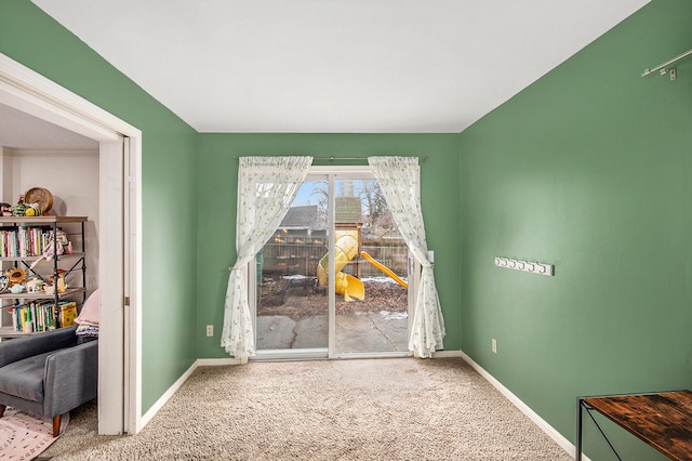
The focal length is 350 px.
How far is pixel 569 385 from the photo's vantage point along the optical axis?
238 cm

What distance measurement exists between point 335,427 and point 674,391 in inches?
81.5

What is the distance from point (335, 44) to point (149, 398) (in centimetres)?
302

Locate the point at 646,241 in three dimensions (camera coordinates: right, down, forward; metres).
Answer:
(1.54, 0.06, 1.80)

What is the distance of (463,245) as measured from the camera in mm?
4102

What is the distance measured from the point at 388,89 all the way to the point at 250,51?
1.13 meters

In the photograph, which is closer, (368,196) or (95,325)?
(95,325)

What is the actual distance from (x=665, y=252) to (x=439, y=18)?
1.63 meters

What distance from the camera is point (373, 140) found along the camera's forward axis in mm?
4086

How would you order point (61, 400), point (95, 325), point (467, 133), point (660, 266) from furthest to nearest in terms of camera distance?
point (467, 133), point (95, 325), point (61, 400), point (660, 266)

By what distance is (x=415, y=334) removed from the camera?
13.2 feet

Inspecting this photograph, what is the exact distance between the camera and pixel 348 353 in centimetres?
416

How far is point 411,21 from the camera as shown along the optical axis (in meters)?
1.90

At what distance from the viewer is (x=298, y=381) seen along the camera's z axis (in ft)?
11.5

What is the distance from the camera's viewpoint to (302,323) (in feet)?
13.6

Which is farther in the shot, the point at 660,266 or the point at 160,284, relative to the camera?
the point at 160,284

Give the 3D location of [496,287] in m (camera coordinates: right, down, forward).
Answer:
(1.43, 0.54, 3.34)

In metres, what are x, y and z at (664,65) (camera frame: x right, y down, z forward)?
(1.46, -0.76, 1.61)

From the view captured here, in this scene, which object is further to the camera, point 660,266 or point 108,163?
point 108,163

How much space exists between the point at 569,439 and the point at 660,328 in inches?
43.6

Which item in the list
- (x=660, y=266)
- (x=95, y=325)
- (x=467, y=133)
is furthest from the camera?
(x=467, y=133)

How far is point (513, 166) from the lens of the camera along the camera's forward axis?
3035mm

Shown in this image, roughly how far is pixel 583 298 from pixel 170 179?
3.42 m
